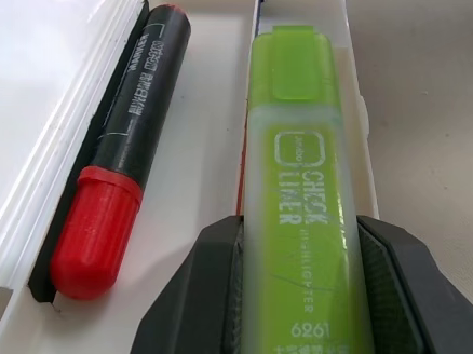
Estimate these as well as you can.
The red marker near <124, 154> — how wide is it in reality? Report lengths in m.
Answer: About 0.015 m.
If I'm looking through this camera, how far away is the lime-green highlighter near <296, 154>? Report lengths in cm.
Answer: About 9.9 cm.
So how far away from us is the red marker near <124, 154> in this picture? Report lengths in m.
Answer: About 0.119 m.
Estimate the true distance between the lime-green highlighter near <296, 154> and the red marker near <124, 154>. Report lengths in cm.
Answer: About 5.2 cm.
